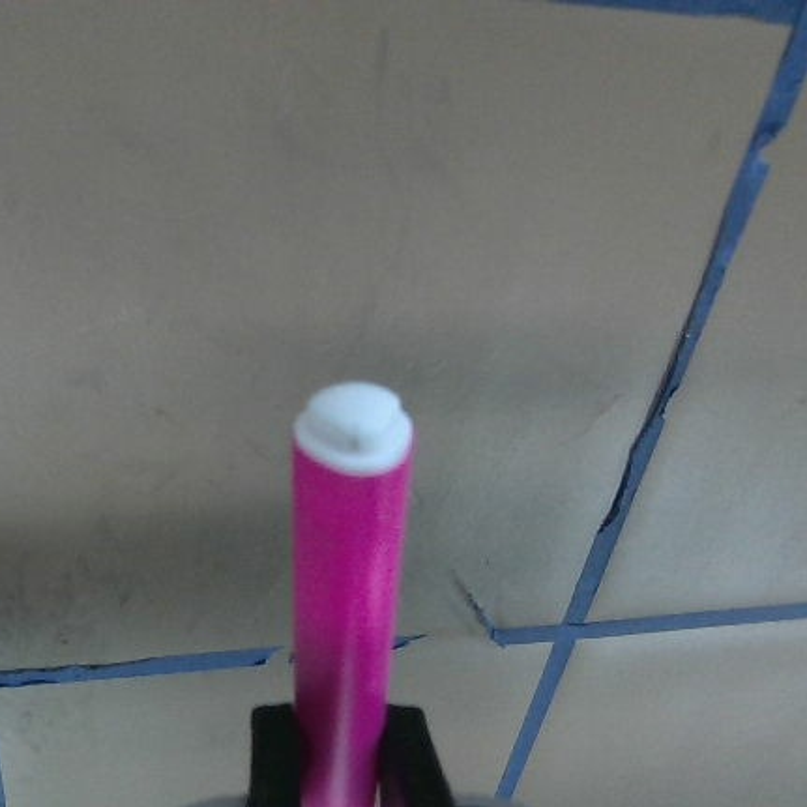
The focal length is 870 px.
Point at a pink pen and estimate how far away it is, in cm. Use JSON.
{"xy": [354, 425], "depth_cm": 11.1}
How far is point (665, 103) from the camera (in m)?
0.241
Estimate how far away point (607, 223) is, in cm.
25.9
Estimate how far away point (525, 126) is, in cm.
23.7
